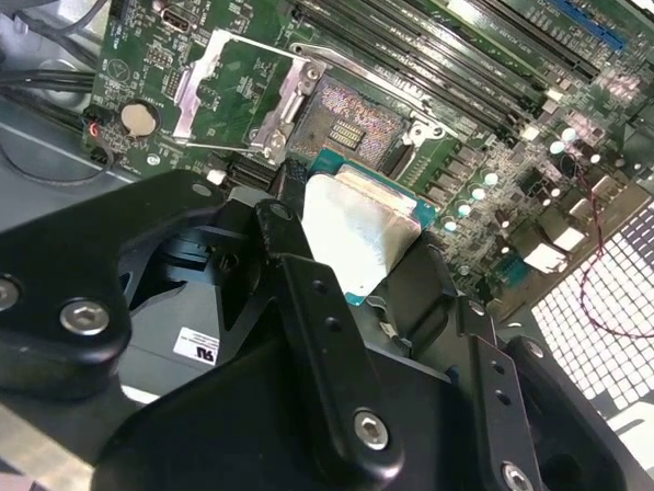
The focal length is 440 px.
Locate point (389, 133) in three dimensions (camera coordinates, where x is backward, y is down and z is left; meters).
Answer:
(-0.259, -0.067, -0.037)

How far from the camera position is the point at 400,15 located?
0.221 metres

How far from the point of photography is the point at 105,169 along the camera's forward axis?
259mm

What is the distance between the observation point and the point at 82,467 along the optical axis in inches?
2.10

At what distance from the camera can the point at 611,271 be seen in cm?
24.9

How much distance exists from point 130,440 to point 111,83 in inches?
9.75

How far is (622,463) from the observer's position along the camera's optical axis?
8.5 cm

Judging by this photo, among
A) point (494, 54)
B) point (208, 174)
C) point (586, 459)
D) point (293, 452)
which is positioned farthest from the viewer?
point (208, 174)

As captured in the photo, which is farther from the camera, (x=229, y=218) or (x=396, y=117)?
(x=396, y=117)

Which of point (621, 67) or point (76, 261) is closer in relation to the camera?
point (76, 261)

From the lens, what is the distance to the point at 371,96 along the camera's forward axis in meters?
0.246

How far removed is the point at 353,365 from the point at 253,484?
24mm

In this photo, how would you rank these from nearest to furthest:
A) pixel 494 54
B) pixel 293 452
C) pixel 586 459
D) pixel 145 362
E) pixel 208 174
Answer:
1. pixel 293 452
2. pixel 586 459
3. pixel 145 362
4. pixel 494 54
5. pixel 208 174

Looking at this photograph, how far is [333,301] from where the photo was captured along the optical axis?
84 millimetres

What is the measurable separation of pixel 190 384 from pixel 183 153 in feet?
0.761

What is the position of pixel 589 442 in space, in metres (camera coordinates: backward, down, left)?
(-0.089, 0.041, -0.054)

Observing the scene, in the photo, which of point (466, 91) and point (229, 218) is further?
point (466, 91)

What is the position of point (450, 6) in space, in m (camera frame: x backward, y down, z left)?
(-0.217, -0.121, -0.063)

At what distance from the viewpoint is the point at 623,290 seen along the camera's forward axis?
0.237 m

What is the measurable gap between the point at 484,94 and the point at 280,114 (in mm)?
116

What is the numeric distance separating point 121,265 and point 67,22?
23.8 cm

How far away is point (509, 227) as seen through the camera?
298 mm

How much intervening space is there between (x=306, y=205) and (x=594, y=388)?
0.197 metres
